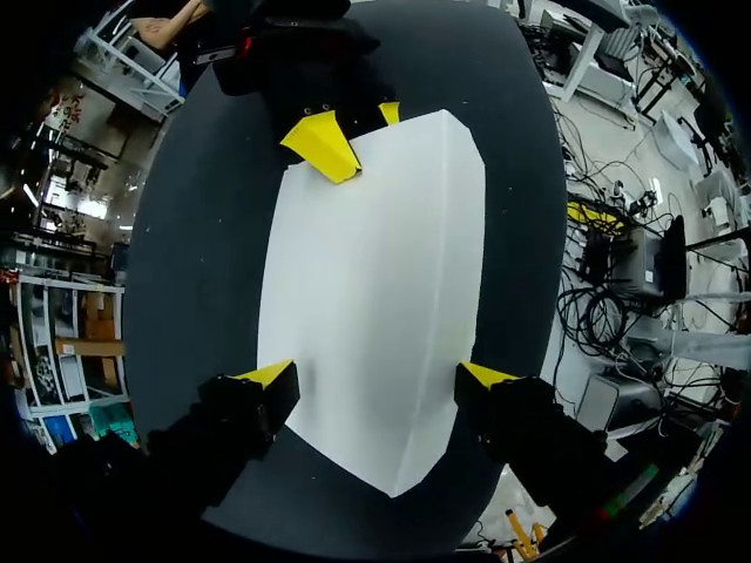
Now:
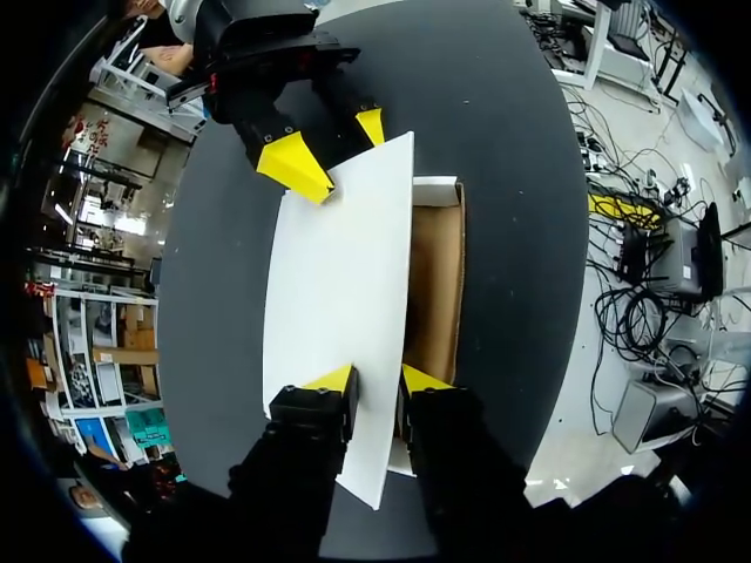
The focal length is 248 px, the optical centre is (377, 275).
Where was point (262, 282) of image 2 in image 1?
[249, 262]
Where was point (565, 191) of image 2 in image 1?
[547, 191]
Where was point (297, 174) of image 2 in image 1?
[327, 151]
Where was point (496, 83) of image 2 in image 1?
[492, 89]
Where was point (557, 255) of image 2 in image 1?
[539, 245]
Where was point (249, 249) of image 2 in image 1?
[235, 229]
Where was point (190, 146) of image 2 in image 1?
[159, 126]
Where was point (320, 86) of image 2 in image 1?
[343, 71]
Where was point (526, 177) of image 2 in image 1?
[514, 176]
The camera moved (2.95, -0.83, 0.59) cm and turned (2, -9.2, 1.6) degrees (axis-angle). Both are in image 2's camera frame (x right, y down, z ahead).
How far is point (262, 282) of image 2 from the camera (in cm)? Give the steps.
Same point in image 1: (249, 262)
Lens distortion: too large to triangulate
Estimated depth ≈ 24.3 cm
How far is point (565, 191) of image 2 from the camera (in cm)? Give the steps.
Same point in image 1: (547, 191)
Lens distortion: too large to triangulate
Estimated depth ≈ 14.2 cm
